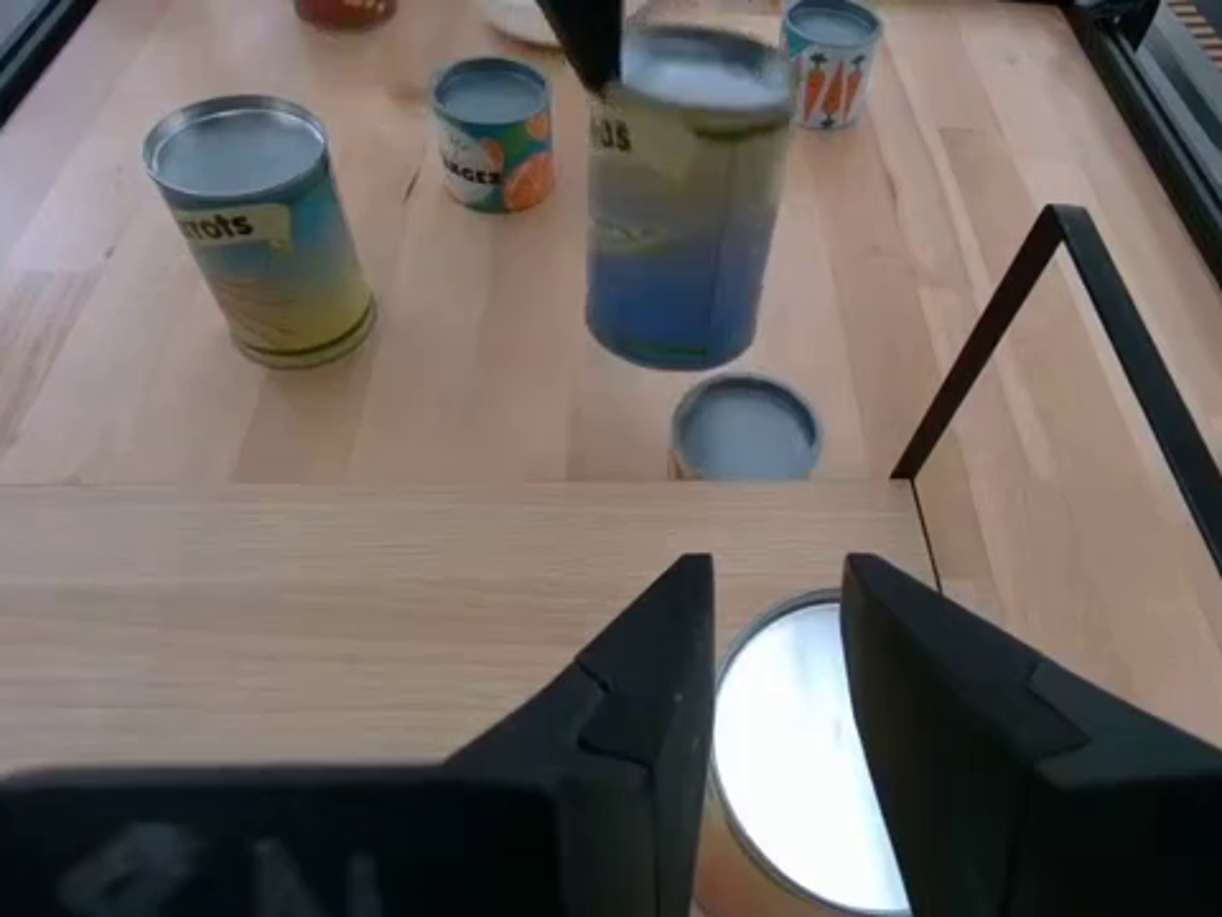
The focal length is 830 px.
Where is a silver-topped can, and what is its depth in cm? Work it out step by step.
Position in the image: (235, 154)
Edge pixels: (200, 262), (336, 194)
Size in the image = √((336 − 200)² + (262 − 194)²) = 152 px
Real size ≈ 6.2 cm
Distance = focal length × real size ÷ size in the image = 830 × 6.2 ÷ 152 = 33.9 cm
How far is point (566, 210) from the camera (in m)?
0.471
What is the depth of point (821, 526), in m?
0.314
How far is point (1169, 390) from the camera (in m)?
0.183
